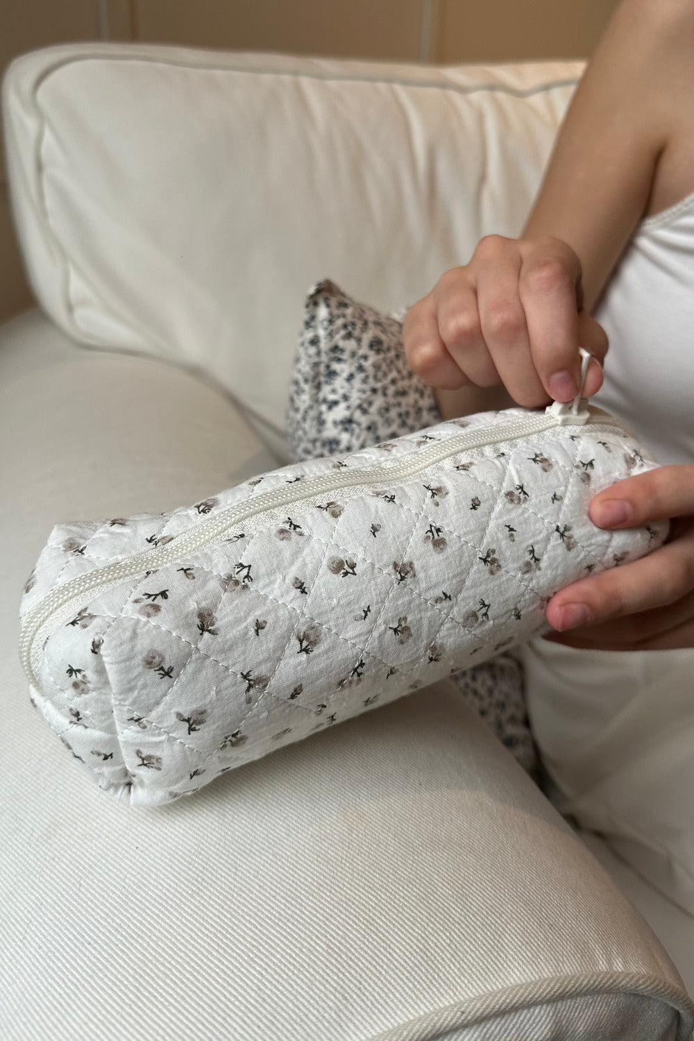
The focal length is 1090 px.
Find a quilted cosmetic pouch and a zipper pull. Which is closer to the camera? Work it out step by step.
Quilted cosmetic pouch: pixel (316, 591), depth ≈ 31.9 cm
Zipper pull: pixel (573, 406), depth ≈ 38.1 cm
Comparison: 31.9 < 38.1
Closer: quilted cosmetic pouch
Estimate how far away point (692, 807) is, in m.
0.464
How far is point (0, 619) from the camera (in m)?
0.392
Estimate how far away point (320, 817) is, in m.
0.330
